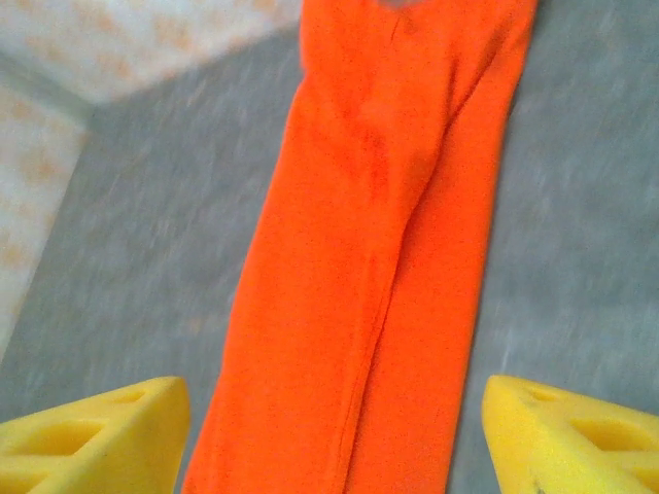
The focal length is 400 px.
[request] From where the fingers are now, what move reaches the orange cloth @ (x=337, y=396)? Give all three directions. I need it in centimetres. No need to be exact. Answer in JSON. Positive means left and up and forward.
[reply] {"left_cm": 0, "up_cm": -11, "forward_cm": 10}
